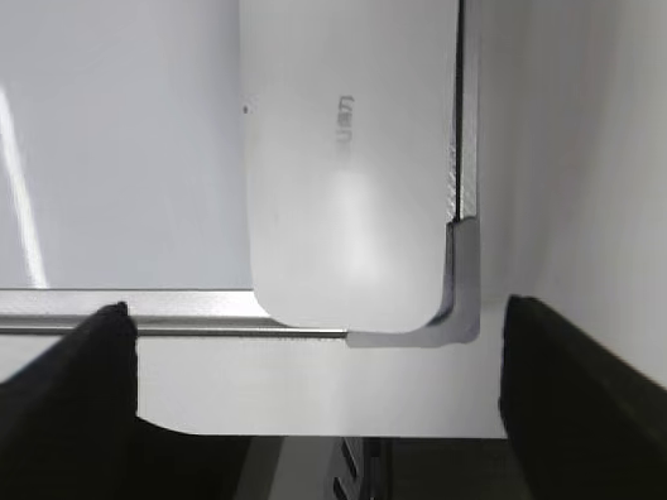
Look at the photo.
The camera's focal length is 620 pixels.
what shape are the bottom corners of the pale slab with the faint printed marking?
Rounded
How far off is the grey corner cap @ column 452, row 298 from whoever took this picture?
Somewhere near 22.7 centimetres.
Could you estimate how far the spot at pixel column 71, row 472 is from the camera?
Estimated at 9.2 centimetres.
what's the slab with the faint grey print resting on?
It's lying over the corner of a framed, glossy whiteboard-like panel.
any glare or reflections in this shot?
Yes, there's a bright streak of glare on the glossy panel at the left.
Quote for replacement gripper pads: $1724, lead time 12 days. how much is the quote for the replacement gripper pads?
The quote is $1724.
